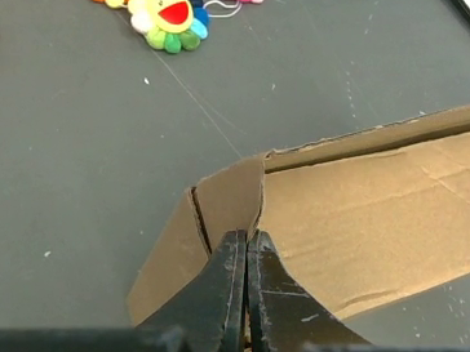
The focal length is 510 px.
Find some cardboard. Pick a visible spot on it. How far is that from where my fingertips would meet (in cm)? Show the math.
Where the fingertips would meet: at (247, 245), depth ≈ 14.9 cm
Cardboard: at (376, 217), depth ≈ 20.0 cm
Ahead = object depth − fingertip depth = 20.0 − 14.9 = 5.1 cm
Right of the fingertips ≈ 5.1 cm
Down from the fingertips ≈ -0.4 cm
Total distance = √(ahead² + right² + down²) = √(5.1² + 5.1² + (-0.4)²) = 7.2 cm
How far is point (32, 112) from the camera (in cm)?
36.6
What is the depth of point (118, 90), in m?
0.40
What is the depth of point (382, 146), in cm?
21.0
